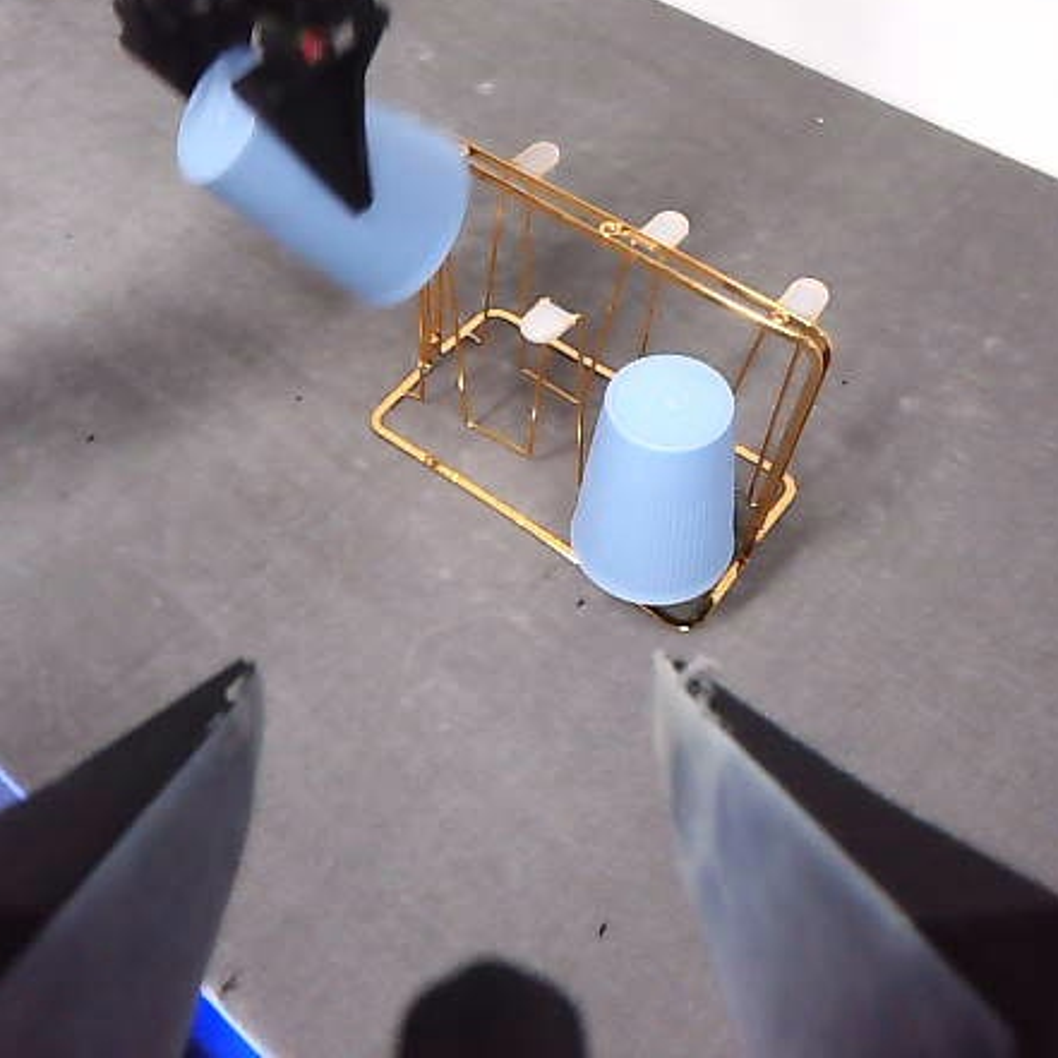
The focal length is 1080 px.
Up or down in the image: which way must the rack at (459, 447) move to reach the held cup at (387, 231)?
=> Up.
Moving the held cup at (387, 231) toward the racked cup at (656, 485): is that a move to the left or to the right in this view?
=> Right.
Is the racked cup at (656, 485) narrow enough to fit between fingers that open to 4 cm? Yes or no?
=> No.
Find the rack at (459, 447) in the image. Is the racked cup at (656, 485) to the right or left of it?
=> Right.
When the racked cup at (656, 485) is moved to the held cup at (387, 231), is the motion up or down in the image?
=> Up.
